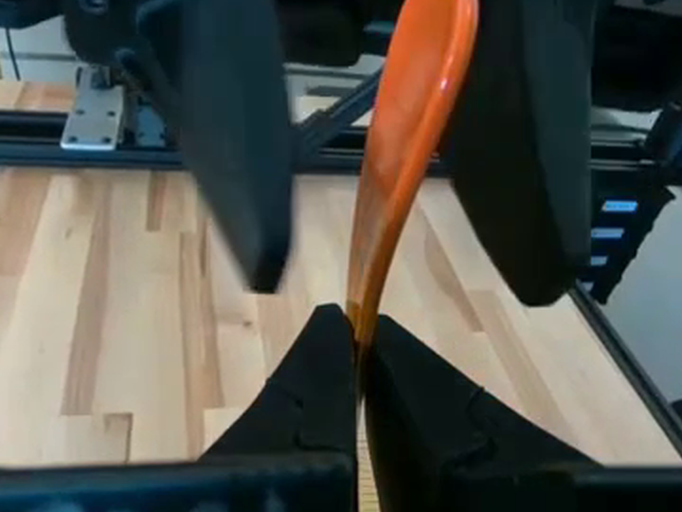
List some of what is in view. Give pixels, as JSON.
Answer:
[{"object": "orange handle", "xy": [408, 95]}]

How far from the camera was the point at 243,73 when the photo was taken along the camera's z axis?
7.4cm

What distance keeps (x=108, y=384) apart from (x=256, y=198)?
36.1 centimetres

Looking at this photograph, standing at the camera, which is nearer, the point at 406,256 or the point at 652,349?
the point at 406,256

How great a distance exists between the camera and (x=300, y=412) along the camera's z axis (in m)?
0.069

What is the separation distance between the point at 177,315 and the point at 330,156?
0.252 m

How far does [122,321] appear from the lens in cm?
43.2

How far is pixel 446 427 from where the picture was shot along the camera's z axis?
0.068 metres

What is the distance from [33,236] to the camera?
481mm

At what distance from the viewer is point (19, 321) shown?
416 millimetres

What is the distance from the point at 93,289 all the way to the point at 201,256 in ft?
0.292

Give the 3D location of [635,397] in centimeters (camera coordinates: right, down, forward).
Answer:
(21.4, 10.2, 46.1)

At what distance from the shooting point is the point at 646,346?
1.672 meters

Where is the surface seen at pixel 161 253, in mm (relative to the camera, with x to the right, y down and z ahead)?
(-147, -3, 495)

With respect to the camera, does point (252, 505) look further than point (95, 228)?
No

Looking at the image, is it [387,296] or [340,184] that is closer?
[387,296]

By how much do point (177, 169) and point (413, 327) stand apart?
0.276 m

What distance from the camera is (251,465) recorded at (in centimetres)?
3.7
